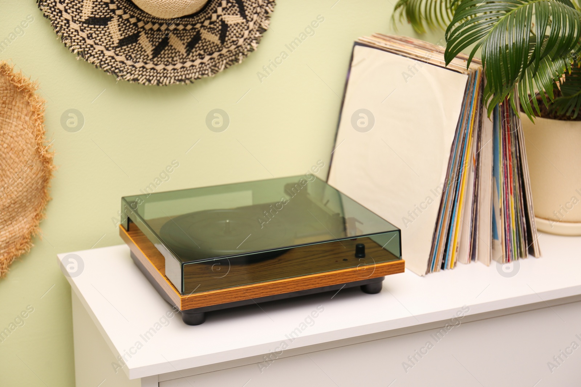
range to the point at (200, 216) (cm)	129.8
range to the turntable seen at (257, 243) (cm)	119.6
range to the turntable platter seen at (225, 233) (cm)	123.8
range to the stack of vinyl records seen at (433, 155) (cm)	130.9
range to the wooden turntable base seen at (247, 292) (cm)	115.8
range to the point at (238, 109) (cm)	145.4
